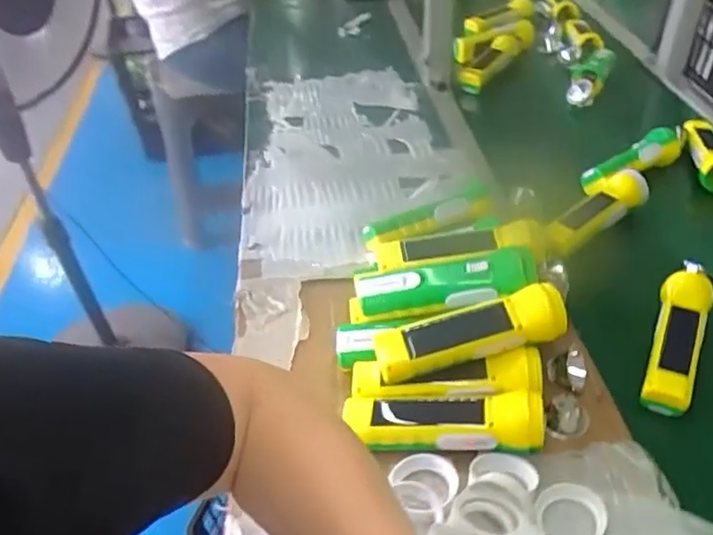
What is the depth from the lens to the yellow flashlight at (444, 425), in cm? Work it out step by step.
Edge pixels: (344, 421), (545, 421)
Real span parallel to the image plane ≈ 16.5 cm
Span in the image = 545 - 344 = 201 px
Focal length ≈ 610 px
Depth = focal length * real span / span in the image = 610 * 16.5 / 201 = 50.1 cm
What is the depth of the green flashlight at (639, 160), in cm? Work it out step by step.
Edge pixels: (581, 187), (684, 135)
Real span parallel to the image plane ≈ 15.8 cm
Span in the image = sqrt((684 - 581)^2 + (187 - 135)^2) = 115 px
Depth = focal length * real span / span in the image = 610 * 15.8 / 115 = 83.8 cm
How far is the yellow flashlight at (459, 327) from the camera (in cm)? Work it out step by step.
Edge pixels: (377, 364), (565, 305)
Real span parallel to the image plane ≈ 16.8 cm
Span in the image = sqrt((565 - 377)^2 + (364 - 305)^2) = 197 px
Depth = focal length * real span / span in the image = 610 * 16.8 / 197 = 52.0 cm
